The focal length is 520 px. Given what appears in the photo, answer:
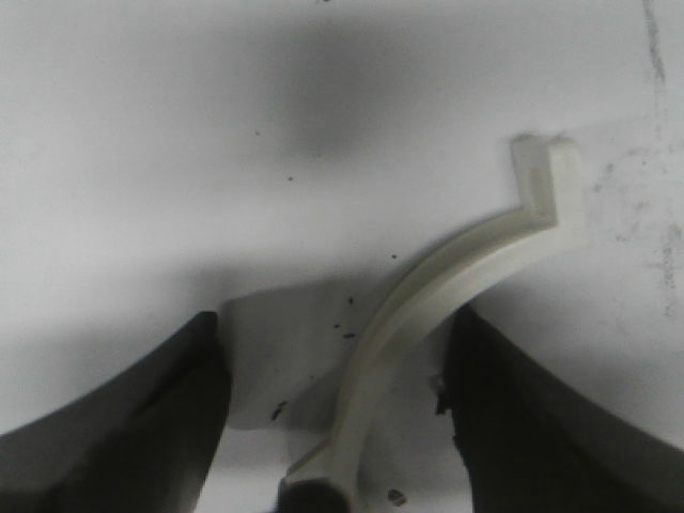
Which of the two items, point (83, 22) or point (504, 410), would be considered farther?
point (83, 22)

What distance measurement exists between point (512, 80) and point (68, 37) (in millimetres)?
98

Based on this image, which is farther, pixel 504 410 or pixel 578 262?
pixel 578 262

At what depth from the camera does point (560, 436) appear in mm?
76

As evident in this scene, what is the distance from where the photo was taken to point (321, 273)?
0.124 metres

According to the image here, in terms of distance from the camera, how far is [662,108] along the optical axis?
0.383 feet

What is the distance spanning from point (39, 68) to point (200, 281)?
59 mm

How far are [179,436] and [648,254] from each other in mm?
108

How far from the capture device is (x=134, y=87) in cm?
11.7

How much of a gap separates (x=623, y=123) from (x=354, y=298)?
7.2cm

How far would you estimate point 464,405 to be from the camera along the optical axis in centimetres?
11.5

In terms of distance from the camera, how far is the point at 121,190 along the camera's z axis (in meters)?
0.121

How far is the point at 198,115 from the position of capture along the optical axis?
0.388ft

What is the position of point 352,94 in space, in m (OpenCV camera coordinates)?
(0.002, -0.031, 0.117)

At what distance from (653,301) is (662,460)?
0.066 metres

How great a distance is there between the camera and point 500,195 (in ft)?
0.395

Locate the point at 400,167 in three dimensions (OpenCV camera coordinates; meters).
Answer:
(0.013, -0.015, 0.120)

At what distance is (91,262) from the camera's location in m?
0.124

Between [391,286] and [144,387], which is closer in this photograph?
[144,387]

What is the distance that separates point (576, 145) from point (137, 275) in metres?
0.105

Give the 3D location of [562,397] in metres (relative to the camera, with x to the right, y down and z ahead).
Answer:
(0.035, 0.026, 0.085)
